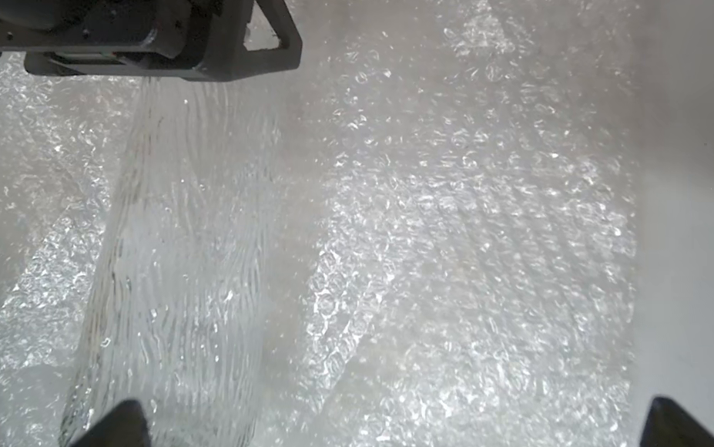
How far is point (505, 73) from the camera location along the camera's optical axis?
0.23 metres

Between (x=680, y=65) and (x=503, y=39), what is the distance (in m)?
0.07

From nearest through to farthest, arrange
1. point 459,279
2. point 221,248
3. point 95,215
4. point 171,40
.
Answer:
point 171,40
point 459,279
point 221,248
point 95,215

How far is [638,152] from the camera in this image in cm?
20.7

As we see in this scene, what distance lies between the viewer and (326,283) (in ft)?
0.89

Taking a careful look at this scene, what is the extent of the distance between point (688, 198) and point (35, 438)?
399mm

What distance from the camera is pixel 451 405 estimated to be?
0.807 ft

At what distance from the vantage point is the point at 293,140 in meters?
0.28

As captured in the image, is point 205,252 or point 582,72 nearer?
point 582,72

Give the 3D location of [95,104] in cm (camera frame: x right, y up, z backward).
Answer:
(-17.1, 7.5, -34.0)

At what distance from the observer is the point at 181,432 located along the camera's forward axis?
315 millimetres

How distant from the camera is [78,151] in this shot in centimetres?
34.7

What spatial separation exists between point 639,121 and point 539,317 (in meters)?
0.09

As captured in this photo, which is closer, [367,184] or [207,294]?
[367,184]

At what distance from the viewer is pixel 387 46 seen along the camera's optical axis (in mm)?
251

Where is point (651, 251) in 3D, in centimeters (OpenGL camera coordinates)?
(11.9, -0.9, -20.8)

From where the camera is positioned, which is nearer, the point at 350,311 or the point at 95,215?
the point at 350,311

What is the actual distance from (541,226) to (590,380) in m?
0.06

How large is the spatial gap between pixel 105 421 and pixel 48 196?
0.32 m

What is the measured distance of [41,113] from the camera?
0.36 m

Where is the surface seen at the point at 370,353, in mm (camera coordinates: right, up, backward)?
(8, -56, -262)

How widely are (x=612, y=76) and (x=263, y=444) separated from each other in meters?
0.24

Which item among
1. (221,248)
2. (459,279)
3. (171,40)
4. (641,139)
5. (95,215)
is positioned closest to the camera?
(171,40)
